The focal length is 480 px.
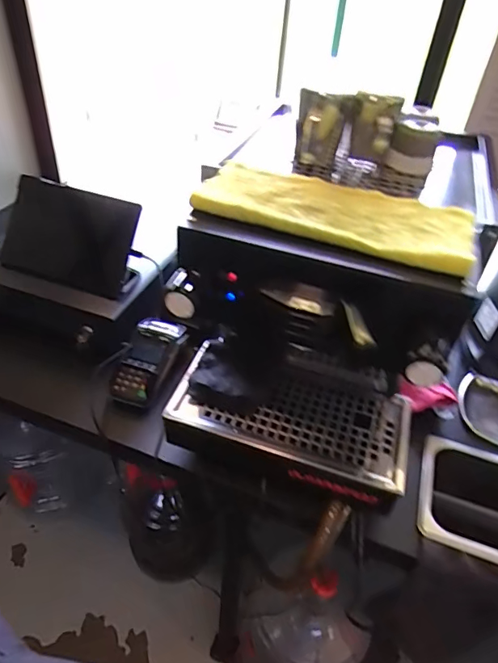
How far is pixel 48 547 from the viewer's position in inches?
60.48

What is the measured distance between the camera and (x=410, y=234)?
508 mm

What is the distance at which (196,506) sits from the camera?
125.4 centimetres

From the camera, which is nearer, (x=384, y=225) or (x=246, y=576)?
(x=384, y=225)

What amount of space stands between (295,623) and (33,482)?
84.9cm

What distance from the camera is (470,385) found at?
2.850 ft

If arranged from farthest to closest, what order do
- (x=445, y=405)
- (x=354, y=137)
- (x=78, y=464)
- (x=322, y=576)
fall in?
(x=78, y=464) → (x=322, y=576) → (x=445, y=405) → (x=354, y=137)

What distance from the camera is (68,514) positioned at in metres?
1.578

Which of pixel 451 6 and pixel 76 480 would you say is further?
pixel 76 480

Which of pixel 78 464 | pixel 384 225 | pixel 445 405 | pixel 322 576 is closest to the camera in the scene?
pixel 384 225

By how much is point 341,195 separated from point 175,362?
0.404m

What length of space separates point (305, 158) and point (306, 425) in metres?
0.359

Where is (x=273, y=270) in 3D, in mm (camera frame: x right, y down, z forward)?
(27, -65, 513)

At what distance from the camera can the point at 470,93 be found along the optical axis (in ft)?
2.719

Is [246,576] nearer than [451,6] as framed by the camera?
No

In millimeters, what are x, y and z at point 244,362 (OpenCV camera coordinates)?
(-7, 46, 701)

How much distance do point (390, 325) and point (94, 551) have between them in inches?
56.33

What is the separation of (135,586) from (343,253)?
55.65 inches

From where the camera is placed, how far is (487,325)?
2.829 feet

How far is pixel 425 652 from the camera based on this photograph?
1373 millimetres

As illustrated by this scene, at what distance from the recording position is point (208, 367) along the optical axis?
0.708 meters

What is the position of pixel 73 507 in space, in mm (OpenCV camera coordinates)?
(-580, 584, 1575)

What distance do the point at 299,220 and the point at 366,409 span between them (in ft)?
1.055
